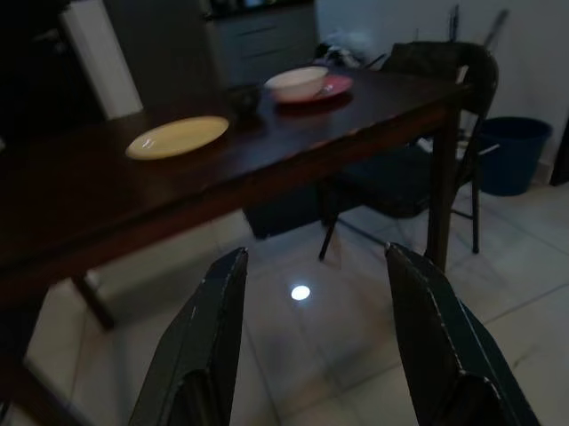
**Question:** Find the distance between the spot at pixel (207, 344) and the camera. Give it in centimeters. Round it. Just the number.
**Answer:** 7

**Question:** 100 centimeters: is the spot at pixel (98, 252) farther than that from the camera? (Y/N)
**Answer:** N

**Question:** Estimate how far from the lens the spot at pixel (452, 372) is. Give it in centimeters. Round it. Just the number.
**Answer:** 7

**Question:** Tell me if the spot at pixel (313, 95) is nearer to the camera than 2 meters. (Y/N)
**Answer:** Y

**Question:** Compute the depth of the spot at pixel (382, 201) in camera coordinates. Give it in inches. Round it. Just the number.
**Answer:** 40

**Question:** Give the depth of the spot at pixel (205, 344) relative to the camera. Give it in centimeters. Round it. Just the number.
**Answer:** 7

